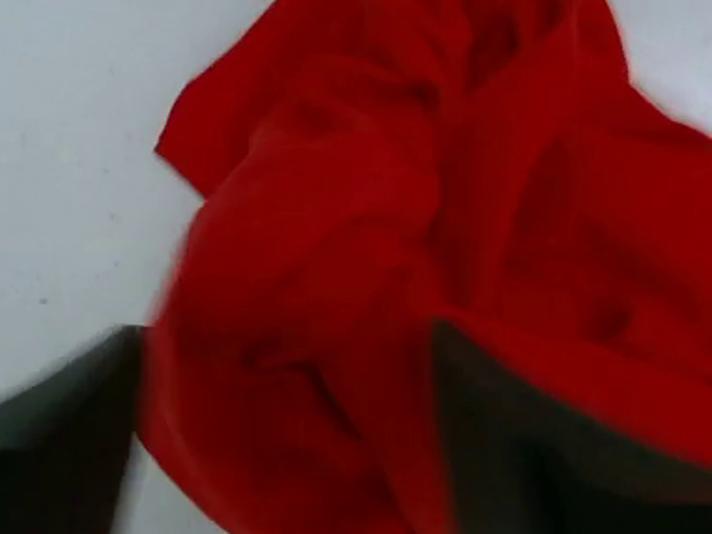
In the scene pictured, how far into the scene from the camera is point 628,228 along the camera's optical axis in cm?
22.5

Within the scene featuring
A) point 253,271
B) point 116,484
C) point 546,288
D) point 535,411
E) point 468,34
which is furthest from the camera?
point 468,34

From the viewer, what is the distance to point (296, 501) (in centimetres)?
21.3

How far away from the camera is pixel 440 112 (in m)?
0.244

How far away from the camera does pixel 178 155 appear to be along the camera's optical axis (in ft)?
1.012

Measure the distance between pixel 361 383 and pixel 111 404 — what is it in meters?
0.109

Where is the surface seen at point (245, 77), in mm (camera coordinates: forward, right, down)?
(300, -46, -78)

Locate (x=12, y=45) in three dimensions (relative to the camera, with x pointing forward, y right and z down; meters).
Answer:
(0.328, -0.159, -0.102)

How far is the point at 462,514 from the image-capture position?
11.6 cm

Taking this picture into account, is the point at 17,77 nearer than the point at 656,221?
No

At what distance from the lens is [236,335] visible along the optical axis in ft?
0.685

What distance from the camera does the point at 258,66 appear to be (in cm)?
29.9

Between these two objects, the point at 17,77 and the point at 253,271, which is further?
the point at 17,77

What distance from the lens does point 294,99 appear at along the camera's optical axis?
10.03 inches

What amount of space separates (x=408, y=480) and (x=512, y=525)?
0.124m

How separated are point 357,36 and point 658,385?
16.1 cm

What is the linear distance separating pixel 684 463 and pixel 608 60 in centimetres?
21.3

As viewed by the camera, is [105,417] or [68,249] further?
[68,249]

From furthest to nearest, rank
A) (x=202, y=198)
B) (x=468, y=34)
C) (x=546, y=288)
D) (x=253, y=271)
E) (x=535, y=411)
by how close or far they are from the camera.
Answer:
(x=202, y=198), (x=468, y=34), (x=546, y=288), (x=253, y=271), (x=535, y=411)

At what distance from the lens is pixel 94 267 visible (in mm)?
316

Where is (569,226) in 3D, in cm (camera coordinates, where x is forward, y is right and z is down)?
(23.2, 6.5, -1.3)

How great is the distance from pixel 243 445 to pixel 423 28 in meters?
0.149

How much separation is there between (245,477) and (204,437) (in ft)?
0.054
